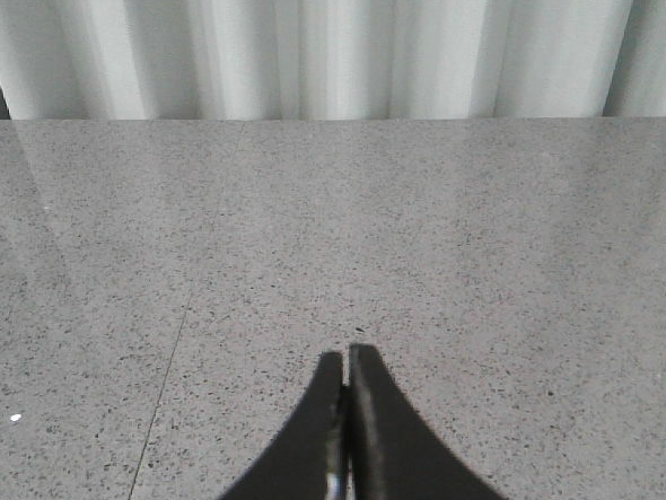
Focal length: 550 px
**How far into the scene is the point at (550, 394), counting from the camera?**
34.1 cm

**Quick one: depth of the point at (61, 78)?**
66.7 cm

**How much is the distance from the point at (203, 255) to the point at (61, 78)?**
37.2 cm

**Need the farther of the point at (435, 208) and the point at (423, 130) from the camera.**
the point at (423, 130)

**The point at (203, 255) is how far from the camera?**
45.1 cm

